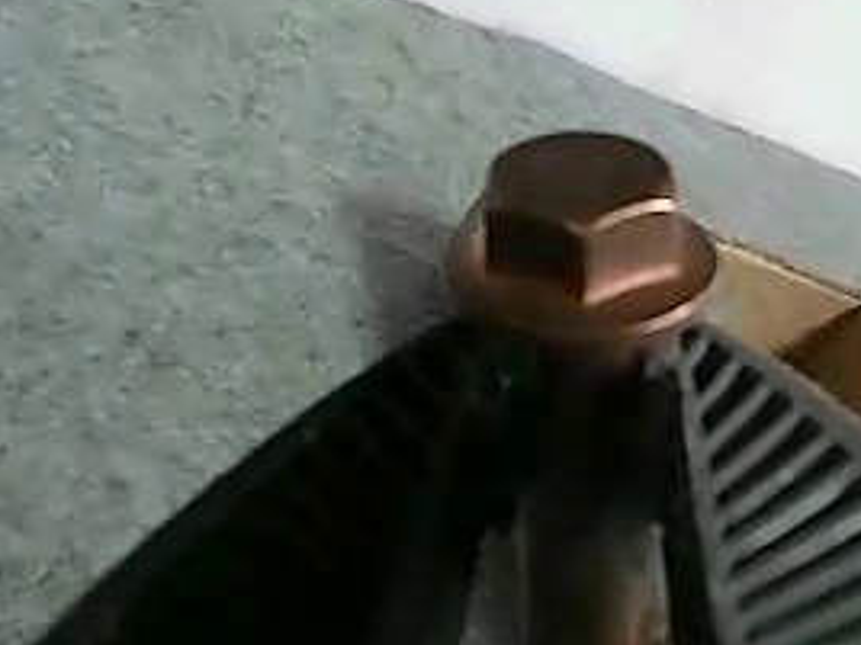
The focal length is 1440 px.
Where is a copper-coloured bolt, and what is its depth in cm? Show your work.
Location: (576, 248)
Edges: (479, 199), (708, 284)
Size in the image = √((708 - 479)² + (284 - 199)²) = 244 px
Actual size ≈ 2.1 cm
Depth = focal length × actual size / size in the image = 1440 × 2.1 / 244 = 12.4 cm
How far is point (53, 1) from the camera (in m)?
0.405
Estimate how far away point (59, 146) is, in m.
0.358
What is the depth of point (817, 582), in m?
0.094
